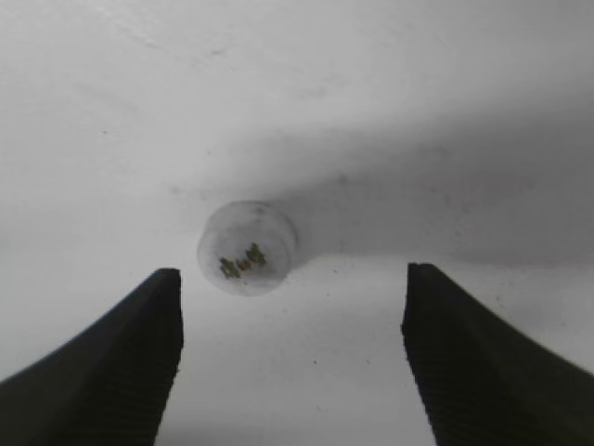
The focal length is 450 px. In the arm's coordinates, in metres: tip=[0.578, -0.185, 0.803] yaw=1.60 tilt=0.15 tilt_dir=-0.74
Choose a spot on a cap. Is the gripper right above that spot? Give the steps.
Cap: at (248, 248)
Going straight down, the gripper lands at: (303, 233)
Offset right in the picture ≈ -0.018 m
Offset up in the picture ≈ -0.006 m
Picture right, in the arm's axes = (cos(yaw), sin(yaw)) = (cos(1.60), sin(1.60)) = (-0.029, 1.000)
Picture up, in the arm's axes = (-sin(yaw), cos(yaw)) = (-1.000, -0.029)
Move = offset right × picture right + offset up × picture up = -0.018 × (-0.029, 1.000) + (-0.006) × (-1.000, -0.029) = (0.007, -0.018) m
Target = tip + move = (0.578, -0.185) + (0.007, -0.018) = (0.585, -0.203) m
Length of the move = √(0.007² + (-0.018)²) = 0.019 m
Lined up (within 0.02 m)? 0.019 < 0.02, so yes
